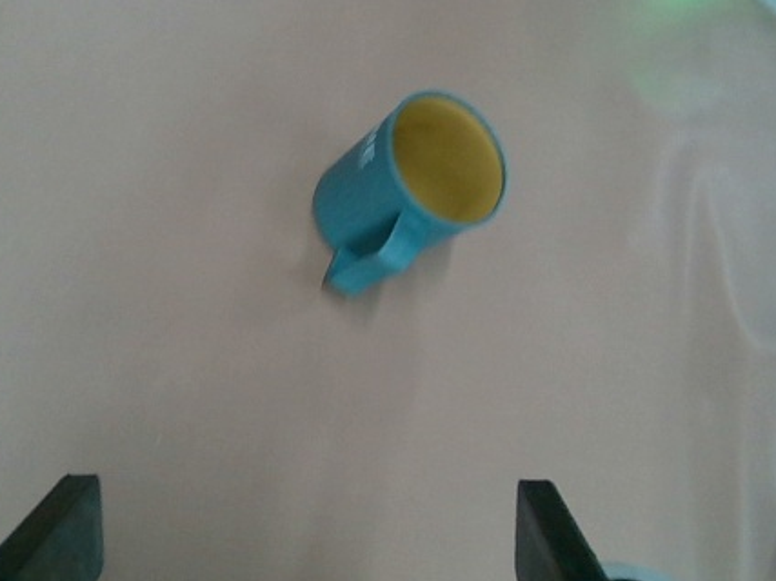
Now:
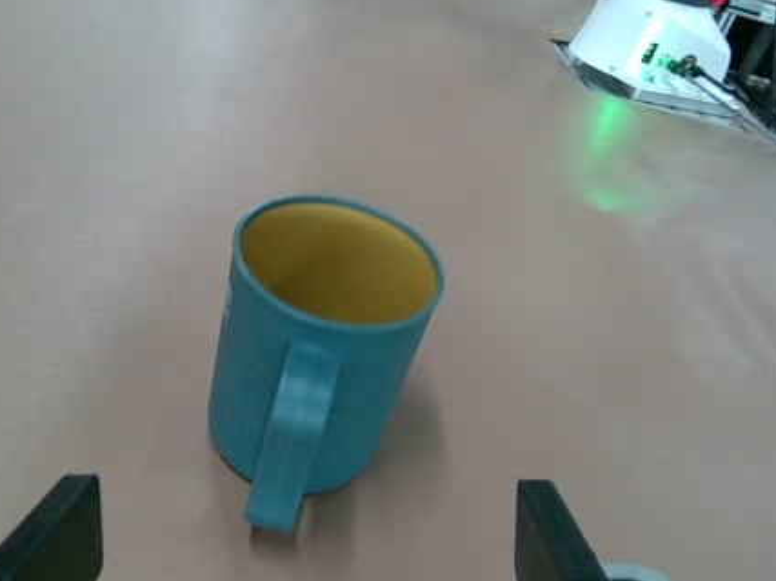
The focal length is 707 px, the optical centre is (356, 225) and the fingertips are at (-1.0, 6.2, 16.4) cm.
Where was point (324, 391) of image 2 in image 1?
[412, 251]
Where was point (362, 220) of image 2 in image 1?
[474, 128]
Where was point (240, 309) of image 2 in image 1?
[376, 174]
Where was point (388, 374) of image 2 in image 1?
[446, 240]
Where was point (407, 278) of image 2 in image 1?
[485, 186]
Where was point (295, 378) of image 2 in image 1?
[399, 238]
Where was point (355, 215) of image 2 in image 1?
[471, 121]
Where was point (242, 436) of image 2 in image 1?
[339, 228]
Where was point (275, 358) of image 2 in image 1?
[386, 214]
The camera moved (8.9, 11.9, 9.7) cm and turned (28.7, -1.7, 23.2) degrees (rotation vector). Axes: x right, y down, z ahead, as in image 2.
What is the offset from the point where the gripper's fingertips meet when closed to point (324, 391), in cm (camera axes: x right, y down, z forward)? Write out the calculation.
Match in image 1: (412, 251)
Lens distortion: small
With the camera's turn undone = (412, 251) rotated by (-28.7, 1.7, -23.2) degrees = (529, 600)
Shift in y = 600 - 391 = 209 px
Pixels from centre = 600 - 225 = 375 px
Depth = (focal length × move down - pixels from centre × move ahead) / shift = (707 × 11.9 - 375 × 9.7) / 209 = (8413.3 - 3637.5) / 209 = 4775.8 / 209 = 22.9 cm
Right of the camera = (x - centre x) × depth / focal length = (324 - 356) × 22.9 / 707 = -1.0 cm
Down from the camera = (y - centre y) × depth / focal length = (391 - 225) × 22.9 / 707 = 5.4 cm
Offset = (right, down, depth) - fingertips = (-1.0, 5.4, 22.9) - (-1.0, 6.2, 16.4) = (0.0, -0.8, 6.5) cm
If I closed now, would that point be between the fingertips? no
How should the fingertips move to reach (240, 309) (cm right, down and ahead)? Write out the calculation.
Match in image 1: (376, 174)
Lens distortion: small
With the camera's turn undone = (376, 174) rotated by (-28.7, 1.7, -23.2) degrees = (453, 528)
Shift in y = 528 - 309 = 219 px
Pixels from centre = 528 - 225 = 303 px
Depth = (focal length × move down - pixels from centre × move ahead) / shift = (707 × 11.9 - 303 × 9.7) / 219 = (8413.3 - 2939.1) / 219 = 5474.2 / 219 = 25.0 cm
Right of the camera = (x - centre x) × depth / focal length = (240 - 356) × 25.0 / 707 = -4.1 cm
Down from the camera = (y - centre y) × depth / focal length = (309 - 225) × 25.0 / 707 = 3.0 cm
Offset = (right, down, depth) - fingertips = (-4.1, 3.0, 25.0) - (-1.0, 6.2, 16.4) = (-3.1, -3.2, 8.6) cm
If I closed now, would that point be between the fingertips? no
